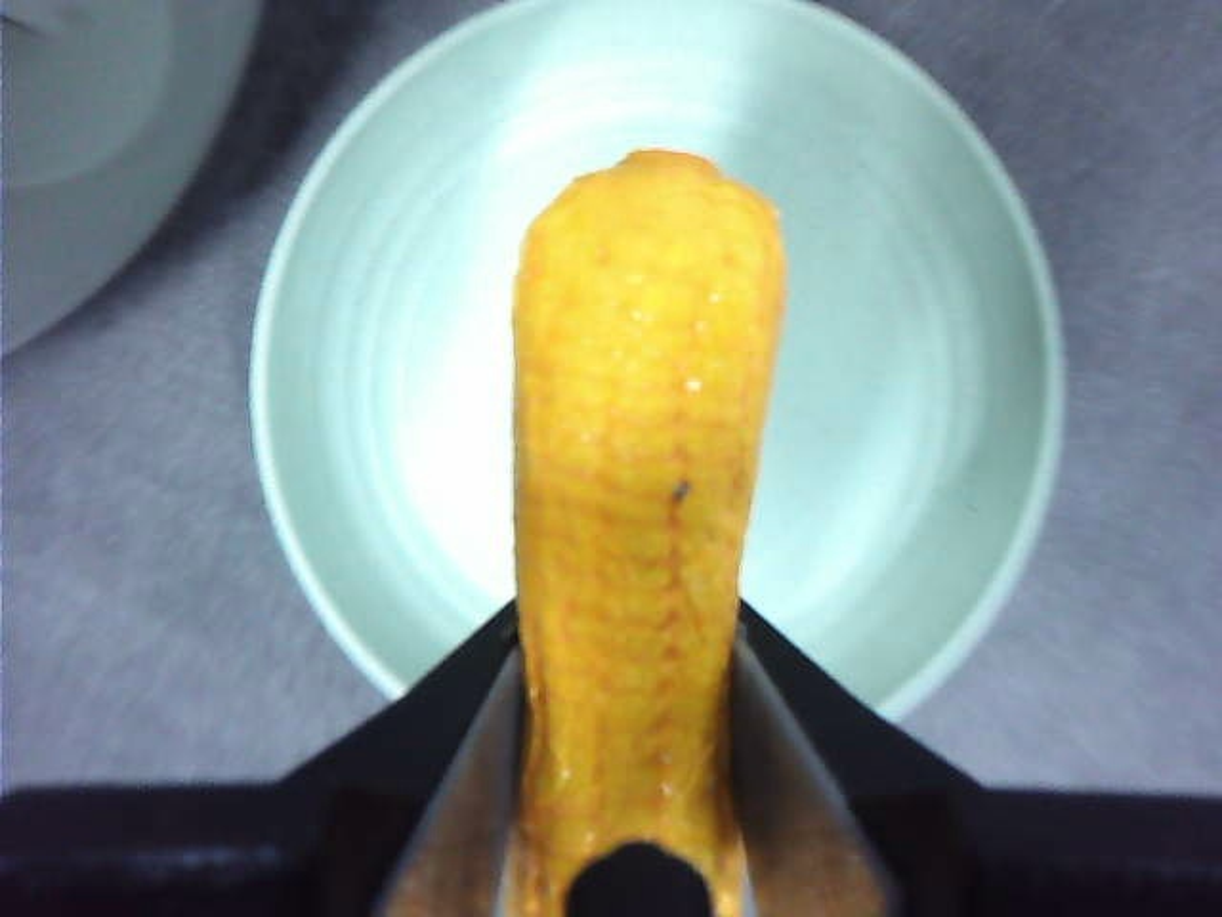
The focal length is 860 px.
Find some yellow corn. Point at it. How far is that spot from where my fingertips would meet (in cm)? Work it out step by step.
Where the fingertips would meet: at (625, 622), depth ≈ 13.4 cm
Yellow corn: at (652, 277), depth ≈ 9.4 cm
Forward = object depth − fingertip depth = 9.4 − 13.4 = -4.0 cm
Right of the fingertips ≈ 0.3 cm
Down from the fingertips ≈ -4.5 cm
Straight-line distance = √(forward² + right² + down²) = √((-4.0)² + 0.3² + (-4.5)²) = 6.0 cm
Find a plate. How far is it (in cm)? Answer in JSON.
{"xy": [913, 421], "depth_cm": 24.3}
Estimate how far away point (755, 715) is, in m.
0.106
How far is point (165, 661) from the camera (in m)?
0.236
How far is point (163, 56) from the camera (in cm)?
18.1
